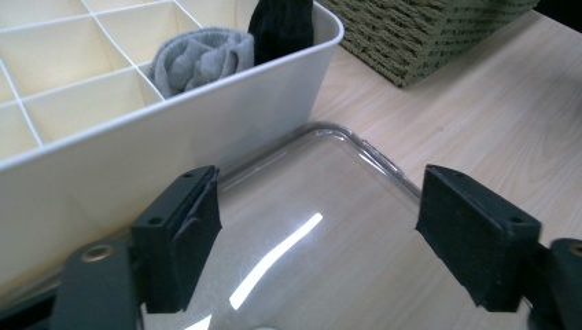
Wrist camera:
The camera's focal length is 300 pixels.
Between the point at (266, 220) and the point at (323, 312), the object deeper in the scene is the point at (266, 220).
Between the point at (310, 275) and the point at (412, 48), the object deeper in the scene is the point at (412, 48).
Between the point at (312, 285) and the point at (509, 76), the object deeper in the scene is the point at (509, 76).
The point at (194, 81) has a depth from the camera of seven inches.
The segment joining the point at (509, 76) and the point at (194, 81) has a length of fourteen inches.
